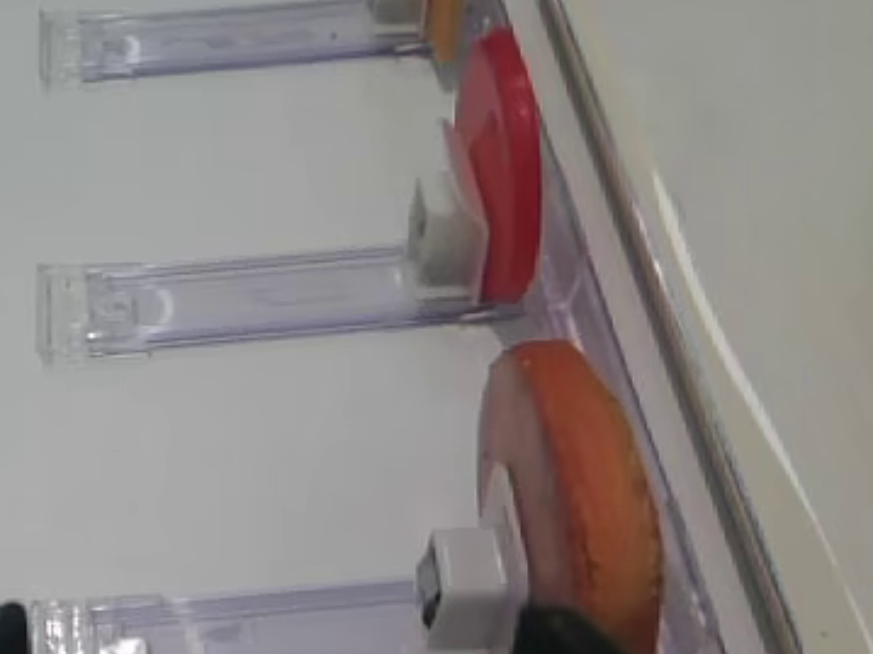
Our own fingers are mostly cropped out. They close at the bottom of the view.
**The gripper must shift which way to line up with the small pale sliding block at 465,584, left or right?**
right

**Along the direction of approach, how far does the small pale sliding block at 465,584 lie ahead of the tips? Give it in inches.**
~6.0 in

